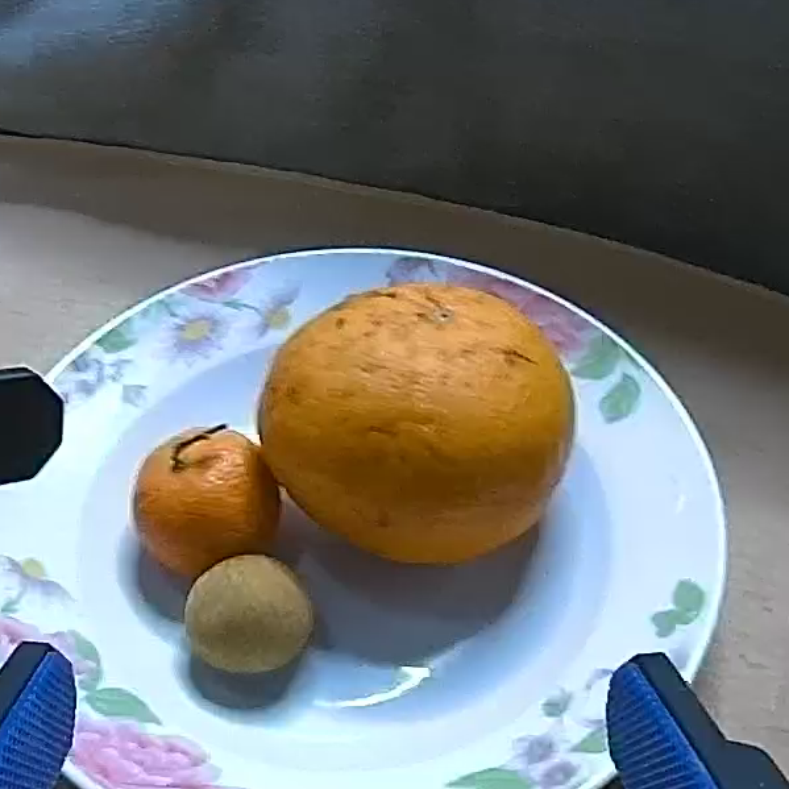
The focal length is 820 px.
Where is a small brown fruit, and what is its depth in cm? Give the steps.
Pixel: (250, 614)
Opposite edges: (185, 614), (312, 614)
Size in the image = 312 - 185 = 127 px
Actual size ≈ 2.8 cm
Distance = focal length · actual size / size in the image = 820 · 2.8 / 127 = 18.1 cm
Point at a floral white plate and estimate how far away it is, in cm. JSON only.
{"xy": [441, 715], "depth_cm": 16.9}
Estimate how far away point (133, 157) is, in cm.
31.5
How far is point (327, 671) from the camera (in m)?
0.183
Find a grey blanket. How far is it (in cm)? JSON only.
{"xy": [740, 13], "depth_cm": 18.5}
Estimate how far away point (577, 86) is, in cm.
22.3
